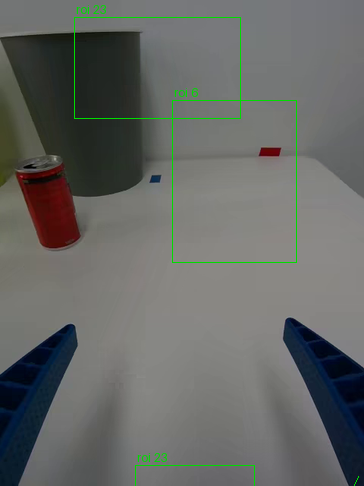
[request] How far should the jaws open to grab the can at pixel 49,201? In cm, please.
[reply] 5.1
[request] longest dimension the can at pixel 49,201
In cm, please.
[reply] 11.3
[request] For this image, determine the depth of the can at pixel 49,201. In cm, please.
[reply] 33.2
